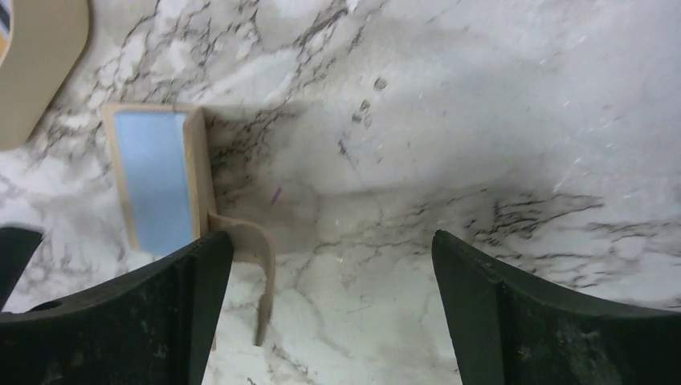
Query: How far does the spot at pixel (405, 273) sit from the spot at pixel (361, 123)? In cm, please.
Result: 7.9 cm
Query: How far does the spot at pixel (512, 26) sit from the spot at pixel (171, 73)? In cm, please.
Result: 17.8 cm
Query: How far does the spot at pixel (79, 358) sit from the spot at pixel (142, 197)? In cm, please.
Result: 19.4 cm
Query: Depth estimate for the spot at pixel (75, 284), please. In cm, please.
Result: 32.0 cm
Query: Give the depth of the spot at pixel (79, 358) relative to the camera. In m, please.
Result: 0.064 m
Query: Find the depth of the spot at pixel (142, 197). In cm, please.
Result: 23.5 cm
